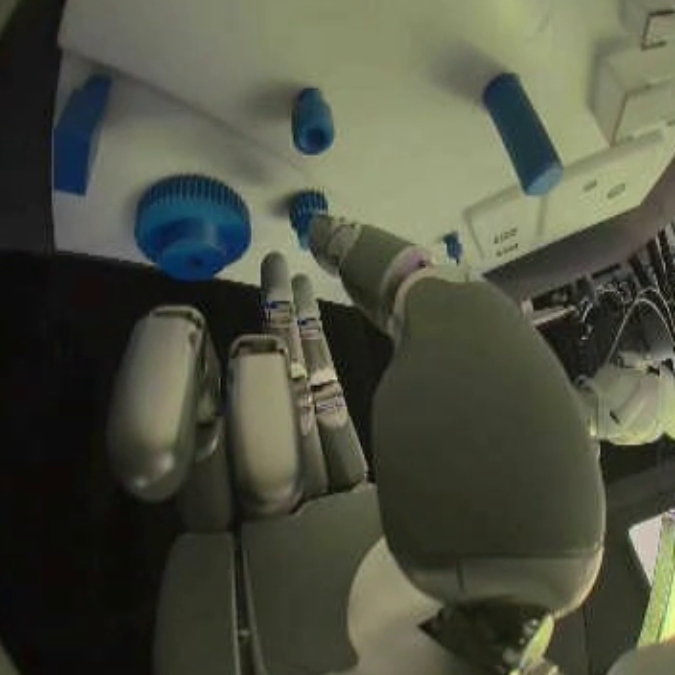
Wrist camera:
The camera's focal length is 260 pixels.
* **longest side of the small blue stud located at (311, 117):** 1.8 centimetres
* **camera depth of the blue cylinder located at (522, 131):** 7.2 centimetres
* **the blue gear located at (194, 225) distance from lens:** 9.7 centimetres
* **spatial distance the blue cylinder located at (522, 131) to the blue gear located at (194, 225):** 14.0 centimetres
